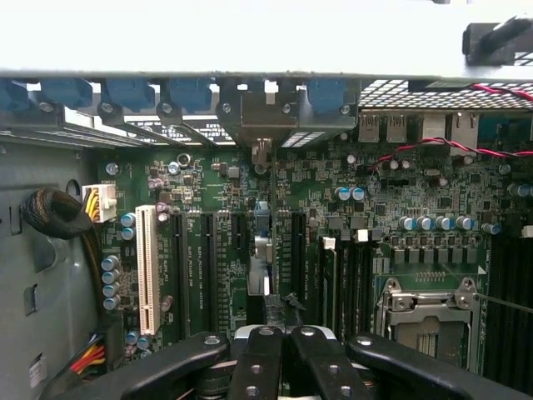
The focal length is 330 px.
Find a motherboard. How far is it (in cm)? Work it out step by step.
Position in the image: (378, 245)
Edge pixels: (101, 233), (490, 246)
Size in pixels = √((490 - 101)² + (246 - 233)²) = 389 px
Physical size ≈ 27.4 cm
Depth = focal length · physical size / size in pixels = 330 · 27.4 / 389 = 23.2 cm
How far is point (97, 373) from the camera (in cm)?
20.7
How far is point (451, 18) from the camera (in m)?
0.072
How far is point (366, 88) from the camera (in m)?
0.142
